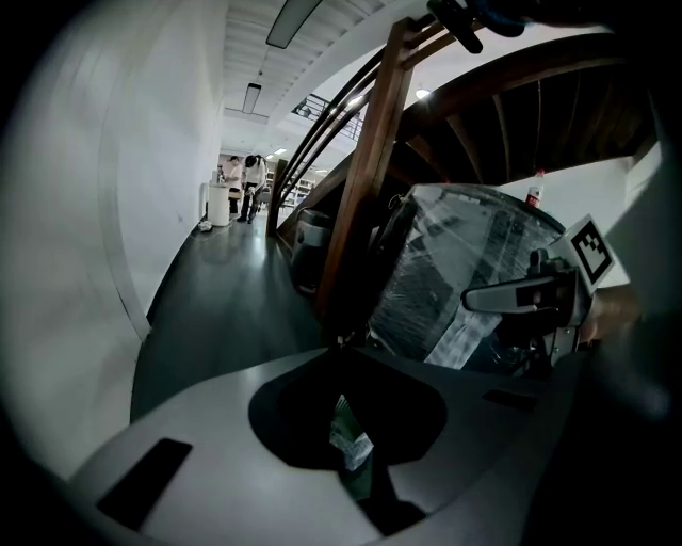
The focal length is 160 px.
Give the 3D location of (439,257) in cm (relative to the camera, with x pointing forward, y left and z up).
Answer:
(51.9, -35.9, 4.9)

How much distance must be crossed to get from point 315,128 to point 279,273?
1.555 metres

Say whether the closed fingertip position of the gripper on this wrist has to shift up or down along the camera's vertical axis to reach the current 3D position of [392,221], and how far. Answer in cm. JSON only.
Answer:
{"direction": "up", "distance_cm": 28.9}

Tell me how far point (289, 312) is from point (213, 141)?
3.772 m

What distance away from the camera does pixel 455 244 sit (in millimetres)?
468

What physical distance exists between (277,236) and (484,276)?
270.9 cm

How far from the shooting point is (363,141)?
746mm

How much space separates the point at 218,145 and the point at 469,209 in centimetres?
516.7

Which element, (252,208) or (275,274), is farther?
(252,208)

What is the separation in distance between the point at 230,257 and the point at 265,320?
108.9cm

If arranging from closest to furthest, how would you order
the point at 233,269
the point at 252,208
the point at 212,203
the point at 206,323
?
the point at 206,323 → the point at 233,269 → the point at 212,203 → the point at 252,208

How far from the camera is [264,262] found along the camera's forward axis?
1.776 m

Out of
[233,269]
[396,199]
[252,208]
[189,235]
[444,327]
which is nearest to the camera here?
[444,327]

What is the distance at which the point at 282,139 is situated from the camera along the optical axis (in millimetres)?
3837

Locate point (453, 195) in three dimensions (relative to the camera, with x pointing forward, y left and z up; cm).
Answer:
(46.8, -40.4, 26.7)

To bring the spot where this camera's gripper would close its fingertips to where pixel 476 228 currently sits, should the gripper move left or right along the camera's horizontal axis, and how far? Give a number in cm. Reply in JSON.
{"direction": "right", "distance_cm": 43.3}

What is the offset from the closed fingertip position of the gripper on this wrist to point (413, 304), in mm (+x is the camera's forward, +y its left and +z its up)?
(489, -291, -78)

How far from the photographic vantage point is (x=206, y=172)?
2240 mm

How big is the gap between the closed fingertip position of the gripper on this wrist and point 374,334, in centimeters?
72.5

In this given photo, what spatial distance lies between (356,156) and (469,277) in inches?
32.88

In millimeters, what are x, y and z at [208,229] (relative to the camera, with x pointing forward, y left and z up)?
(2153, 2098, 671)

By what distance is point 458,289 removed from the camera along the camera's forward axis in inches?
18.61

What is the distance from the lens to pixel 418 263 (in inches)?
23.02

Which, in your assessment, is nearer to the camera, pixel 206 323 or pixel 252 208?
pixel 206 323

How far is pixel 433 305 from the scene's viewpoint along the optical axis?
0.542m

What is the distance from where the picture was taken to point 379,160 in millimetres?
772

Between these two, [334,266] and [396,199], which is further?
[396,199]
